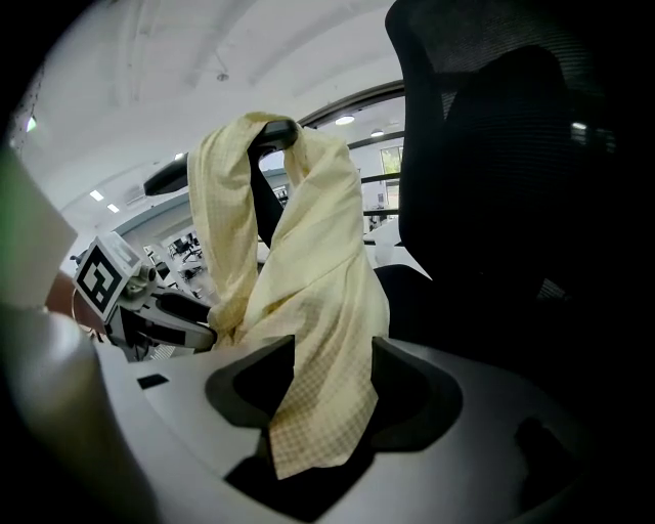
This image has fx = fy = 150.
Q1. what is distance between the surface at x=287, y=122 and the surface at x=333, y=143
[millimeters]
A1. ~70 mm

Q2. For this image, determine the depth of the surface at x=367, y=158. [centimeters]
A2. ~605.1 cm

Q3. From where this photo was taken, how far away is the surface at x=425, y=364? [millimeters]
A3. ~57 mm

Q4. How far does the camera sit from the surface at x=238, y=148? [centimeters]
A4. ~14.7 cm

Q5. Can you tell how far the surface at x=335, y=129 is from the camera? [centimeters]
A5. ~489.0 cm

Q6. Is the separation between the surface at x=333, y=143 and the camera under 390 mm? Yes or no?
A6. Yes

